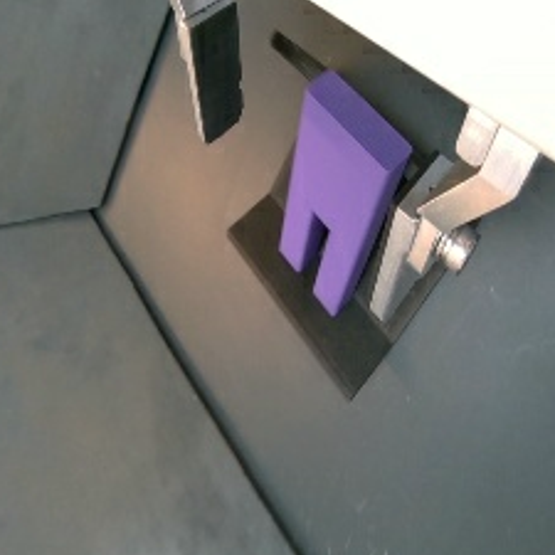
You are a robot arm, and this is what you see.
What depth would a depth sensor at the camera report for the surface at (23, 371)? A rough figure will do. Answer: about 34 cm
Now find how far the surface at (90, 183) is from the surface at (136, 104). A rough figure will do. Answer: about 8 cm
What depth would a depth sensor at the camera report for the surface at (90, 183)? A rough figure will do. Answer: about 38 cm
